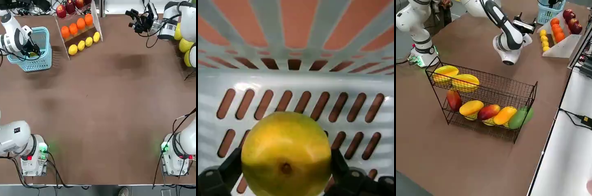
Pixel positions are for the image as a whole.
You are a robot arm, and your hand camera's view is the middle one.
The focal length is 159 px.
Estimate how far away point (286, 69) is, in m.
0.157
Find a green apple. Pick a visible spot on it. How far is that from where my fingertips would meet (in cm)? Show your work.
Where the fingertips would meet: pixel (288, 152), depth ≈ 15.6 cm
Green apple: pixel (286, 151), depth ≈ 11.4 cm
Forward = object depth - fingertip depth = 11.4 - 15.6 = -4.2 cm
Right of the fingertips ≈ 0.1 cm
Down from the fingertips ≈ -1.4 cm
Straight-line distance = sqrt(forward^2 + right^2 + down^2) = sqrt((-4.2)^2 + 0.1^2 + (-1.4)^2) = 4.4 cm
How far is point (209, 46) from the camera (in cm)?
8.8
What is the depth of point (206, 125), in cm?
18.4
